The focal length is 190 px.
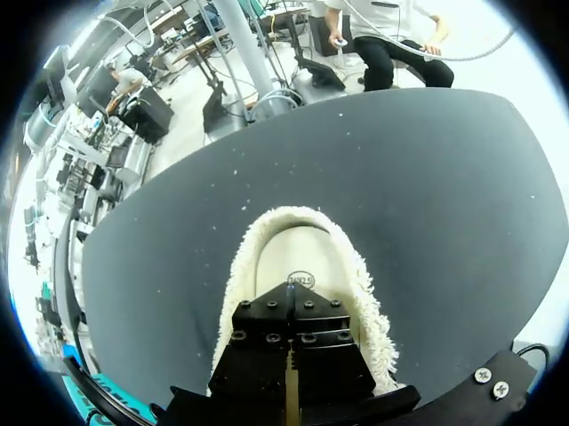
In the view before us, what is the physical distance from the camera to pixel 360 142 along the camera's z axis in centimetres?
15.7

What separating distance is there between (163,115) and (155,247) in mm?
2128

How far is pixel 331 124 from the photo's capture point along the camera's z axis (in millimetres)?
171

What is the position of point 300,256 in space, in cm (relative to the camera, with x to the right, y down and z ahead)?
(0.6, 2.3, 11.2)

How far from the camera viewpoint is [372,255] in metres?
0.127

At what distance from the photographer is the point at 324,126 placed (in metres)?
0.172

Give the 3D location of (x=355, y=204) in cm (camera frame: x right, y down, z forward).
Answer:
(5.1, -1.1, 14.1)

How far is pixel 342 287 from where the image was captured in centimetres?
10.1

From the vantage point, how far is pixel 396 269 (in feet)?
0.390

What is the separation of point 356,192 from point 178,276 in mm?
185

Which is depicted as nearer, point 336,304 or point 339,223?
point 336,304

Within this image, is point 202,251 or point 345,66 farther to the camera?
point 345,66

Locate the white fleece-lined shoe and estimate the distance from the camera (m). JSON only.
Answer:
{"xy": [252, 257], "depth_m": 0.110}

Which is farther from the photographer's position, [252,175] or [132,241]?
[132,241]

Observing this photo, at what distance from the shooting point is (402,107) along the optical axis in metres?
0.161

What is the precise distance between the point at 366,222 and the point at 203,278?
148mm

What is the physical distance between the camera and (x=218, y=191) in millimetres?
177

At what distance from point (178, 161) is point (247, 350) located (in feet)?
0.794
